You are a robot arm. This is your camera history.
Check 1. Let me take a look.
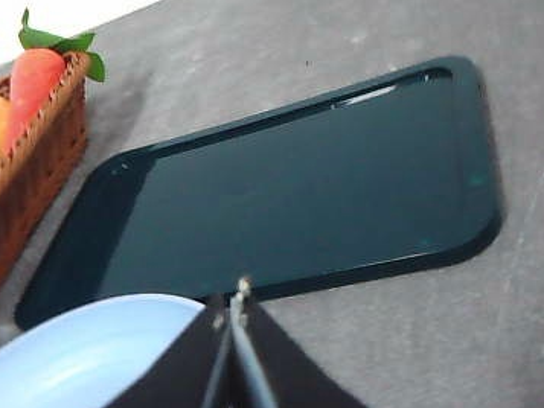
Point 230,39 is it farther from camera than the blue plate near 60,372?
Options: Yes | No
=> Yes
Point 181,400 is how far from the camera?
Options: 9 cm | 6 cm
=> 9 cm
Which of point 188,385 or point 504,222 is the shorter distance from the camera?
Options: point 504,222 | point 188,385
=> point 188,385
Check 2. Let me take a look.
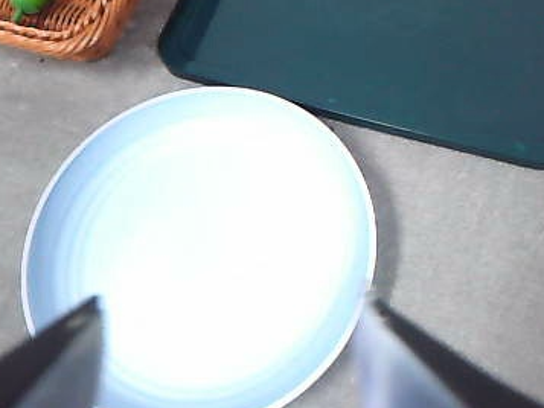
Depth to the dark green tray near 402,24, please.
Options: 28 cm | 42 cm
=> 42 cm
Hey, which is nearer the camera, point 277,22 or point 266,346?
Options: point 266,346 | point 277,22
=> point 266,346
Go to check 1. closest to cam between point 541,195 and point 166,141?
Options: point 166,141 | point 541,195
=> point 541,195
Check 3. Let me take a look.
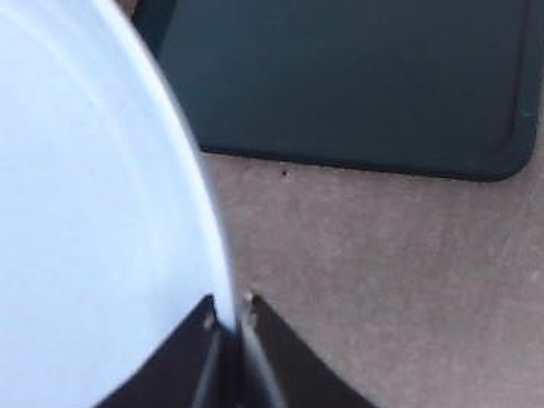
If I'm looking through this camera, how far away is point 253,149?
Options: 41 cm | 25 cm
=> 41 cm
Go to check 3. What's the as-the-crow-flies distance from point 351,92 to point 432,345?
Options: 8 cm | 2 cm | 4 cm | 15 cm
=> 15 cm
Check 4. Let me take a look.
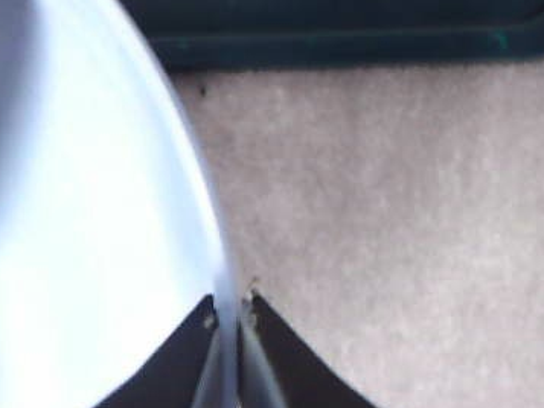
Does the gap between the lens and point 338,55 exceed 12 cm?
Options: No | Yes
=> Yes
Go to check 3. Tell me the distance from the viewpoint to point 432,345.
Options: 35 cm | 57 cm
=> 35 cm
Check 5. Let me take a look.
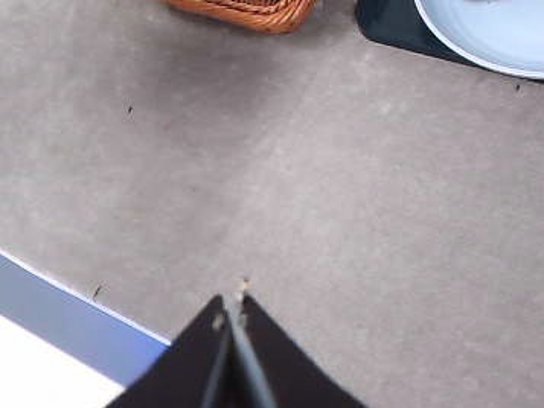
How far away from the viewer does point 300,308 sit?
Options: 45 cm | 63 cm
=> 45 cm
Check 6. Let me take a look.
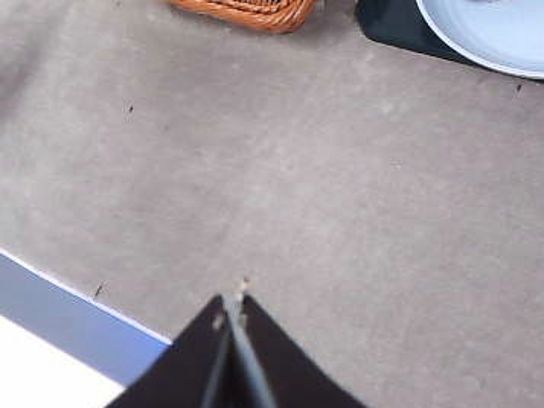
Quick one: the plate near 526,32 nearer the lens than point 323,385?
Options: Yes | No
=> No
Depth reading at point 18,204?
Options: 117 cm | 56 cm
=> 56 cm
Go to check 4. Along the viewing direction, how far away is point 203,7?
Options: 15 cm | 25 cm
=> 25 cm
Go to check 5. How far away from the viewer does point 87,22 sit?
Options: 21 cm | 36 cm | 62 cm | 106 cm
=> 62 cm
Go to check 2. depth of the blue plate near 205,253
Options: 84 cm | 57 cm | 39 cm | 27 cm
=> 39 cm
